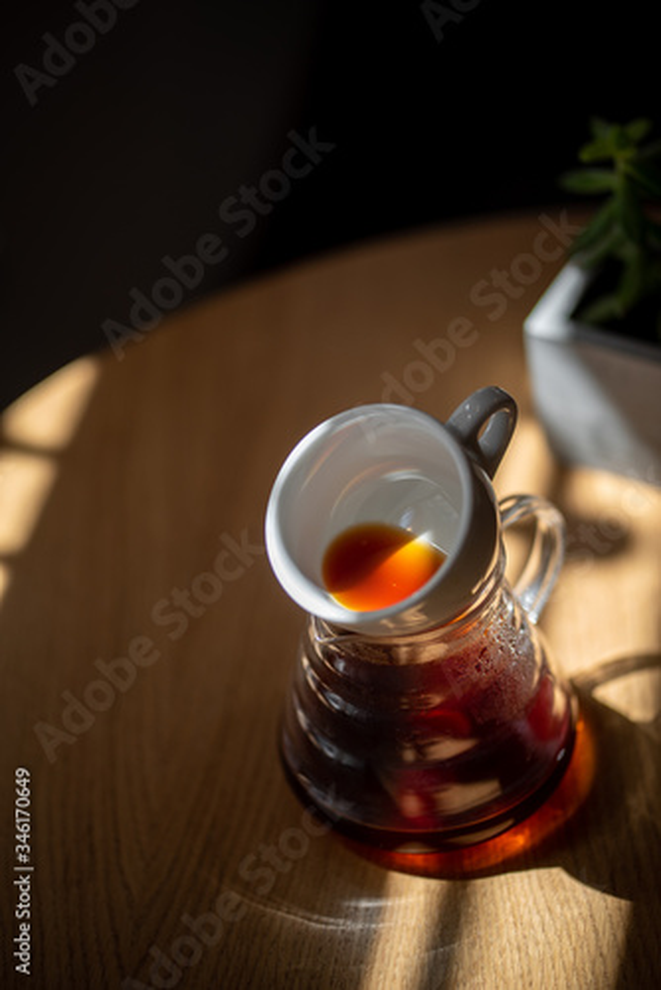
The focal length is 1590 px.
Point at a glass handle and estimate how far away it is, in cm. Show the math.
Pixel: (539, 549)
Edges: (533, 495), (539, 616)
Size in pixels = √((539 - 533)² + (616 - 495)²) = 121 px
Actual size ≈ 5.1 cm
Distance = focal length × actual size / size in pixels = 1590 × 5.1 / 121 = 67.0 cm
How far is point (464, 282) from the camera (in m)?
0.877
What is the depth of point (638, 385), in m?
0.726
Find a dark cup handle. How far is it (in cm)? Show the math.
Pixel: (485, 426)
Edges: (487, 387), (487, 474)
Size in pixels = 474 - 387 = 87 px
Actual size ≈ 3.2 cm
Distance = focal length × actual size / size in pixels = 1590 × 3.2 / 87 = 58.5 cm
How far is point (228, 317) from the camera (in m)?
0.891
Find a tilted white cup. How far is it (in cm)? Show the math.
Pixel: (398, 495)
Edges: (276, 575), (515, 422)
Size in pixels = √((515 - 276)² + (575 - 422)²) = 284 px
Actual size ≈ 10.5 cm
Distance = focal length × actual size / size in pixels = 1590 × 10.5 / 284 = 58.8 cm
